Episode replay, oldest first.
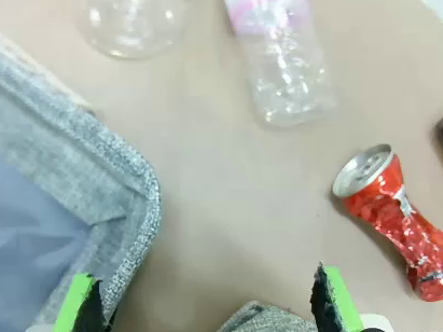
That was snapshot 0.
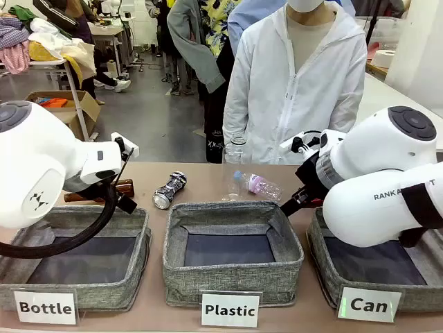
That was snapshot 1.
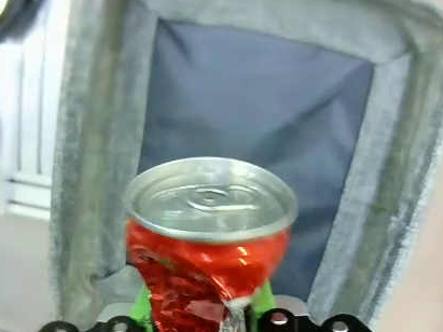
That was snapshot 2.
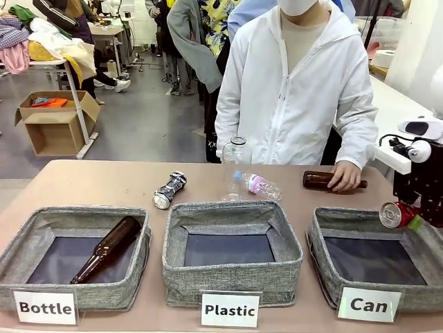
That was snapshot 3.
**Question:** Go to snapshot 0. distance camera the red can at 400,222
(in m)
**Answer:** approximately 0.246 meters

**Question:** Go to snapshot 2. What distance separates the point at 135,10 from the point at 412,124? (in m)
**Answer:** approximately 0.207 meters

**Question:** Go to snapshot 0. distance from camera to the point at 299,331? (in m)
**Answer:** approximately 0.241 meters

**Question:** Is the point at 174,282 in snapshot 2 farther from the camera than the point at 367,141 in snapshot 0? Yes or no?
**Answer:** no

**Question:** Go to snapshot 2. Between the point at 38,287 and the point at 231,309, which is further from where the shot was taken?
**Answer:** the point at 38,287

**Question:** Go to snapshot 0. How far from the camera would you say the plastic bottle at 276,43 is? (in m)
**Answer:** approximately 0.265 meters

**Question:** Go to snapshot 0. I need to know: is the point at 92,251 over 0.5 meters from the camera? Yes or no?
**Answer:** no

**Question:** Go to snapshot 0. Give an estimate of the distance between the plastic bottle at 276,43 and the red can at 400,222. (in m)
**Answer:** approximately 0.149 meters

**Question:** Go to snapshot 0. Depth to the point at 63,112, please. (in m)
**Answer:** approximately 0.172 meters

